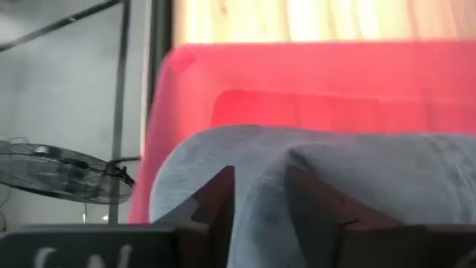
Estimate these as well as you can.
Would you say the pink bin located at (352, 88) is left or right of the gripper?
Right.
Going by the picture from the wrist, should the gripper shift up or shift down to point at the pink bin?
Up.
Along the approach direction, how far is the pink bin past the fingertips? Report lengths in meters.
0.096 meters.
